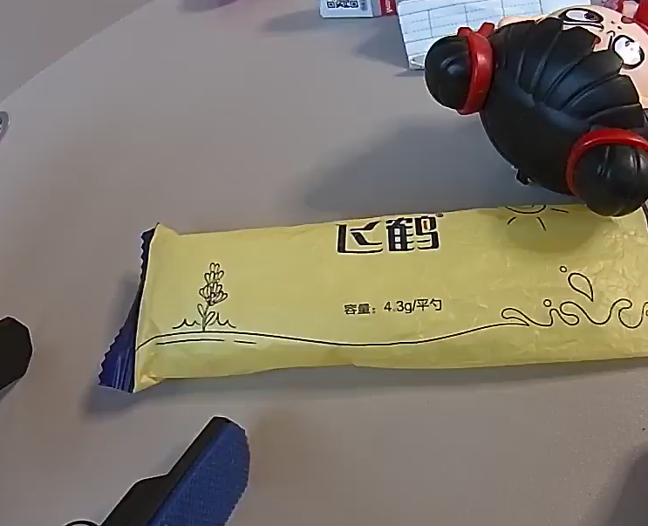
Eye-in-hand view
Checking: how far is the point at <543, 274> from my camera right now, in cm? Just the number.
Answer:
11.6
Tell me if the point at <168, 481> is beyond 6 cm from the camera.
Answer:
yes
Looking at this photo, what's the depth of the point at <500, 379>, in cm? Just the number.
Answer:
11.5
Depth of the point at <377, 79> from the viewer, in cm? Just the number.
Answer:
19.6
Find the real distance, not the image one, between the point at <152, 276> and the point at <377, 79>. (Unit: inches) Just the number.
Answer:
4.5
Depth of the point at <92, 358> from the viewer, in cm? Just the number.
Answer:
14.7
